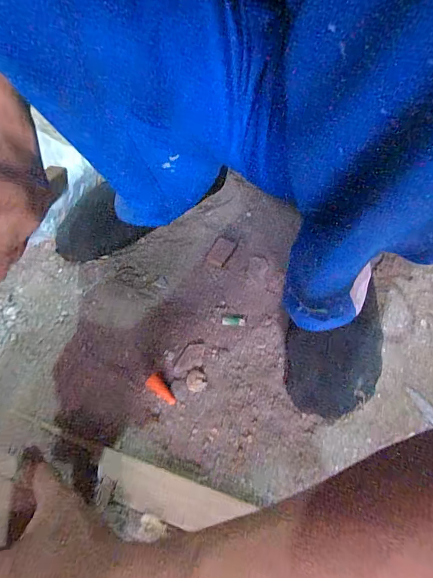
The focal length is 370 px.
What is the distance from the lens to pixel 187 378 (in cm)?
39.4

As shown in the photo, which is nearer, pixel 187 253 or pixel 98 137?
pixel 98 137

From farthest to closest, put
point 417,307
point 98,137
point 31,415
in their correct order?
1. point 417,307
2. point 31,415
3. point 98,137

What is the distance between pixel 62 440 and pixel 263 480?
0.20 meters

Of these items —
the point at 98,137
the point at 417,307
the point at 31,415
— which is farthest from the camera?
the point at 417,307

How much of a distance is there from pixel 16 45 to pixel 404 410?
1.515ft

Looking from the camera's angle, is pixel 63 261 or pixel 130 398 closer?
pixel 130 398

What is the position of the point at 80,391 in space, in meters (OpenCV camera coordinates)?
(-0.142, 0.107, 0.387)

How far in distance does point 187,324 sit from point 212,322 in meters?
0.03

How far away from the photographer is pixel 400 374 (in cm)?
40.8

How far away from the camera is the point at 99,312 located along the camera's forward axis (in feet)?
1.43

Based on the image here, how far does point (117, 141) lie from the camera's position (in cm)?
34.8

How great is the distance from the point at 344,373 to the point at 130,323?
0.24 metres

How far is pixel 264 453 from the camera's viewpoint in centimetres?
36.2

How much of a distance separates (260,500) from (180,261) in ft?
0.90

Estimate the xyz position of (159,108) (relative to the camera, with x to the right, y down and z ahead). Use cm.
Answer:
(-5.2, -16.6, 34.2)

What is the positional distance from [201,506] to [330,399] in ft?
0.53

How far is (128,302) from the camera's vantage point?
1.454ft

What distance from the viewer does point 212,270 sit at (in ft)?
1.52

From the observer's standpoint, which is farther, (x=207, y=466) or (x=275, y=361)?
(x=275, y=361)

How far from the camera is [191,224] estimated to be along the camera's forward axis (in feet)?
1.66

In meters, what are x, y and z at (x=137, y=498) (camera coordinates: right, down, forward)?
(-0.071, 0.189, 0.334)

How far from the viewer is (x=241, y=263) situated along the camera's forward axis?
47.2 centimetres
